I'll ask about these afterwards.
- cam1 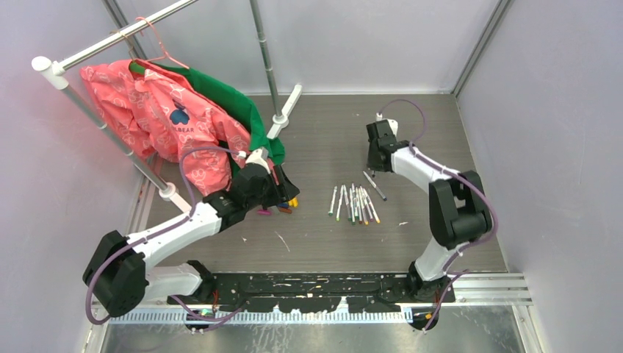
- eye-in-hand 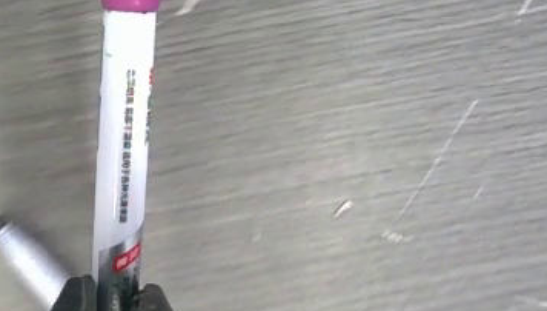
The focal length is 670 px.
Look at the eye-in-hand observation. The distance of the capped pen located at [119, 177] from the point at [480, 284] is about 12.8 cm.
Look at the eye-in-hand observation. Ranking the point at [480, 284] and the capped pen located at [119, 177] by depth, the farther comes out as the point at [480, 284].
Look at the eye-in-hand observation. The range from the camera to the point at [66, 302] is 11.8 cm.
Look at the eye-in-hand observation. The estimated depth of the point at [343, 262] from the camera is 20.1 cm.
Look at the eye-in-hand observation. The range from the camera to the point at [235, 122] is 18.8 cm.
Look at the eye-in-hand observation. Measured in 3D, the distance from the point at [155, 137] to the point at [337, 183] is 5.3 cm.
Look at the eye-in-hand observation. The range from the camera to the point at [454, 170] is 20.3 cm.
